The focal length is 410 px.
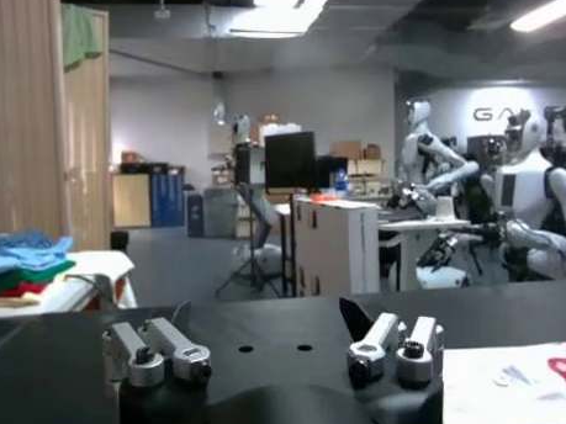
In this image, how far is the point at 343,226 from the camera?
1498 millimetres

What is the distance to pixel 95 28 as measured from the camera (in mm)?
2389

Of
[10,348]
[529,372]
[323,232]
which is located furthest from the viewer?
[323,232]

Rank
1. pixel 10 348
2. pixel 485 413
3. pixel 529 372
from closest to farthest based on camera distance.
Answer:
pixel 485 413 < pixel 529 372 < pixel 10 348

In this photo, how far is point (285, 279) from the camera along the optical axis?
328.4cm

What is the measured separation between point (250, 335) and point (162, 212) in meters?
7.189

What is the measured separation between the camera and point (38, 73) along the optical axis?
1906 mm

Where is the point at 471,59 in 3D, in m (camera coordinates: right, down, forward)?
(3.265, -2.647, 7.271)

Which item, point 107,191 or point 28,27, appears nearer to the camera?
point 28,27

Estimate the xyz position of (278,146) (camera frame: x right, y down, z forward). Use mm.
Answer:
(-34, -389, 2402)

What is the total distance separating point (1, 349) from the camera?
1.670 feet

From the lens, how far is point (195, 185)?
23.935ft

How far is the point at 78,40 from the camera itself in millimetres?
2299

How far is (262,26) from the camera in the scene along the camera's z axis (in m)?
5.988

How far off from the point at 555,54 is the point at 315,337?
8.591 meters

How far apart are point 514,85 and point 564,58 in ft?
2.746

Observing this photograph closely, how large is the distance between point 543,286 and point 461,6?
661.1 cm

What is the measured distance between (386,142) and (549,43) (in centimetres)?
311.9

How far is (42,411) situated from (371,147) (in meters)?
7.183

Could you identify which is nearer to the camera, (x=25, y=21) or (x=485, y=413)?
(x=485, y=413)

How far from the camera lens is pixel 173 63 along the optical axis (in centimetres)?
666.6

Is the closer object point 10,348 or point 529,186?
point 10,348

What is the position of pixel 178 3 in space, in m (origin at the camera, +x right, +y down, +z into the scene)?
(-1.553, -3.082, 5.843)
